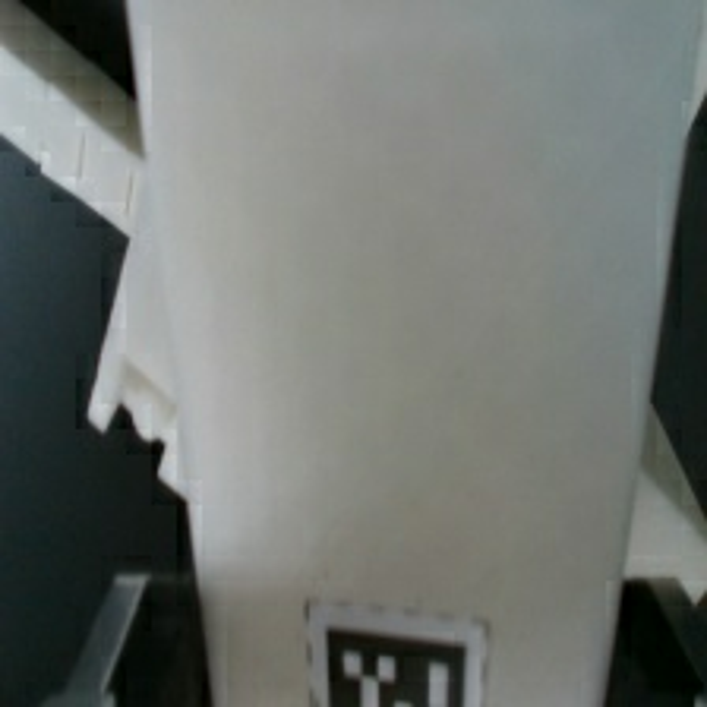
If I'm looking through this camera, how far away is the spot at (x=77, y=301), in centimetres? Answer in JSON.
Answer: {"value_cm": 24.2}
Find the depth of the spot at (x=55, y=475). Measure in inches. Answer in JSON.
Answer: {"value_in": 10.6}
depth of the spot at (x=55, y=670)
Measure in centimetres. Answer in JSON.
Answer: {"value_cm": 30.6}
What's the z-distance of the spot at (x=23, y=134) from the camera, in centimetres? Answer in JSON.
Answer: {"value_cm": 19.4}
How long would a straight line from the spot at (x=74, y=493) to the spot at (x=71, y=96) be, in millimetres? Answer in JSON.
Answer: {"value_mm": 135}
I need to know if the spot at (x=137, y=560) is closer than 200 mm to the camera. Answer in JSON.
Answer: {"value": false}
